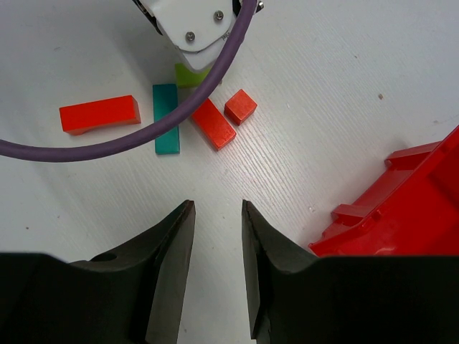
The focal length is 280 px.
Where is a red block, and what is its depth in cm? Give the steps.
Pixel: (80, 118)
Endpoints: (61, 122), (137, 108)
Size in pixels = √((137 - 61)² + (122 - 108)²) = 77 px
Actual size ≈ 7.8 cm
Depth = focal length · actual size / size in pixels = 280 · 7.8 / 77 = 28.4 cm
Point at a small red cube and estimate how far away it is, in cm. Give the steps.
Pixel: (239, 107)
Endpoints: (229, 118), (249, 98)
Size in pixels = √((249 - 229)² + (118 - 98)²) = 28 px
Actual size ≈ 3.1 cm
Depth = focal length · actual size / size in pixels = 280 · 3.1 / 28 = 31.0 cm
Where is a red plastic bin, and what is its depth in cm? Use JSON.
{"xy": [407, 214], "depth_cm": 32.2}
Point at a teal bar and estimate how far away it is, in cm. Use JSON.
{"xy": [165, 93], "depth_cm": 30.4}
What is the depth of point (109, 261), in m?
0.070
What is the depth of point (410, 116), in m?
0.329
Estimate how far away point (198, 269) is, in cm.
30.7
